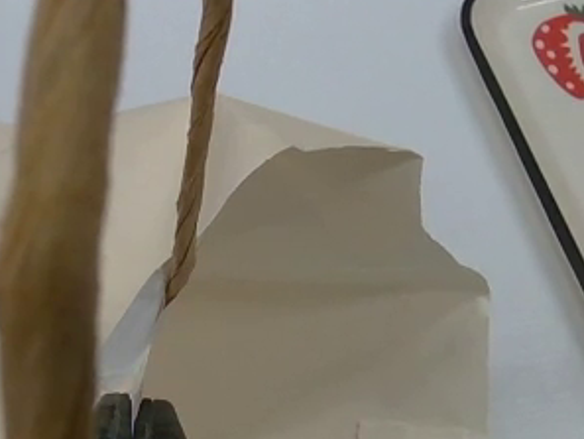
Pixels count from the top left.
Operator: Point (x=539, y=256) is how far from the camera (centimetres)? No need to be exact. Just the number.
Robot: 40
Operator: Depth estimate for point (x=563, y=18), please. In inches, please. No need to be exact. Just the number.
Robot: 19
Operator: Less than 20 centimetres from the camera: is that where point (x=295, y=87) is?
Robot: no
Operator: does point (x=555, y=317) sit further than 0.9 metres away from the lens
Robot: no
